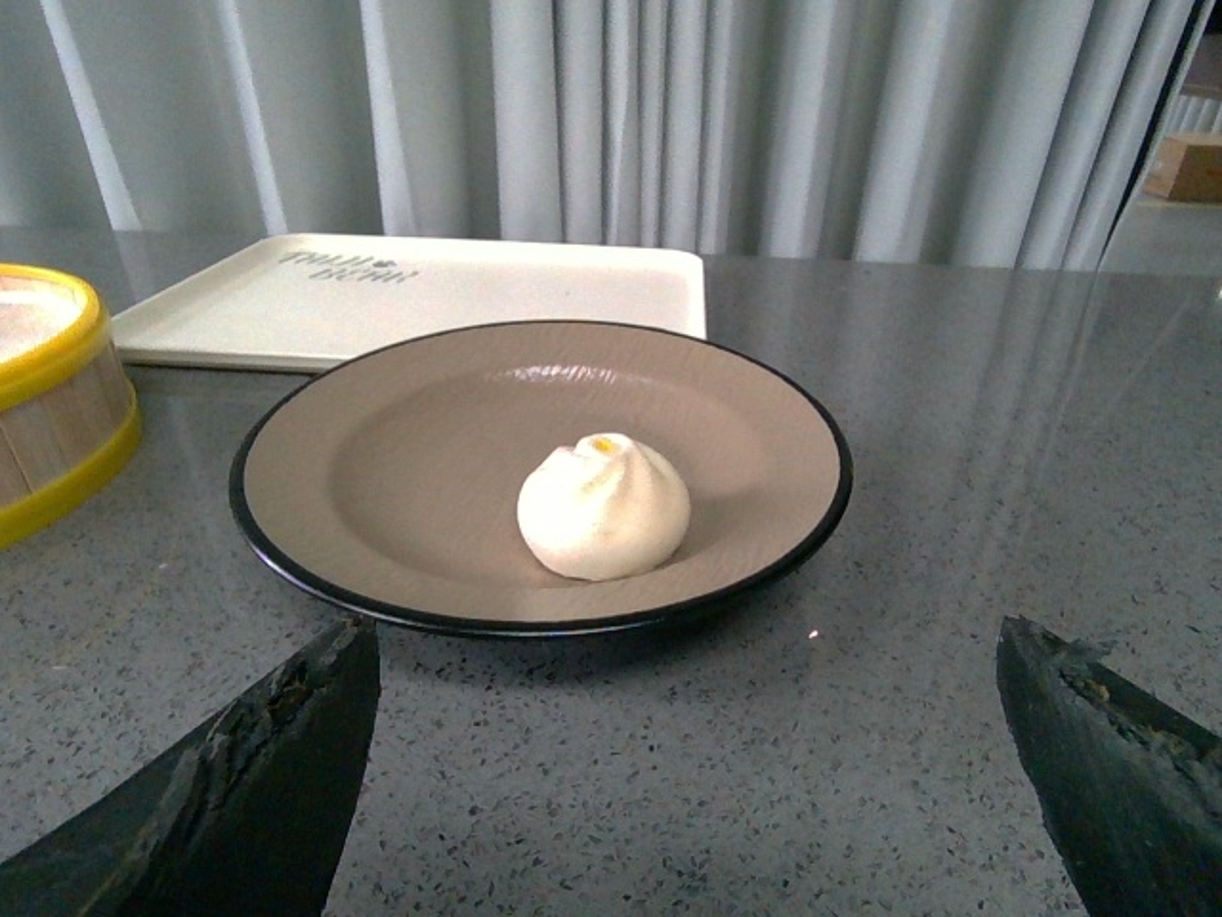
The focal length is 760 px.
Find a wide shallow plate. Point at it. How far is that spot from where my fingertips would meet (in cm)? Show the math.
Where the fingertips would meet: at (671, 638), depth ≈ 10.0 cm
Wide shallow plate: at (375, 486), depth ≈ 30.1 cm
Forward = object depth - fingertip depth = 30.1 - 10.0 = 20.1 cm
Right of the fingertips ≈ -10.2 cm
Down from the fingertips ≈ -1.5 cm
Total distance = √(forward² + right² + down²) = √(20.1² + (-10.2)² + (-1.5)²) = 22.6 cm
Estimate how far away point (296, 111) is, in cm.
66.9
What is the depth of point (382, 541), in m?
0.28
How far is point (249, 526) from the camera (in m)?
0.23
